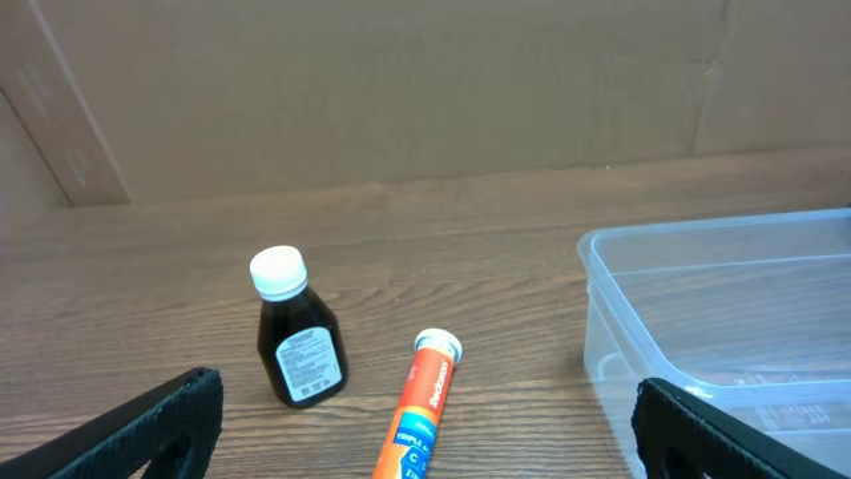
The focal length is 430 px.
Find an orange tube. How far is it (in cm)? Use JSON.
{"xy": [412, 434], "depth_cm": 24.0}
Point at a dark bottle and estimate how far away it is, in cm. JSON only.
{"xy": [299, 341], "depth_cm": 26.7}
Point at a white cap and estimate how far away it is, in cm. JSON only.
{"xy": [279, 272], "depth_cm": 25.2}
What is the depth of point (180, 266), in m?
0.468
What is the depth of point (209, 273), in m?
0.453
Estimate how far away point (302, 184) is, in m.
0.615
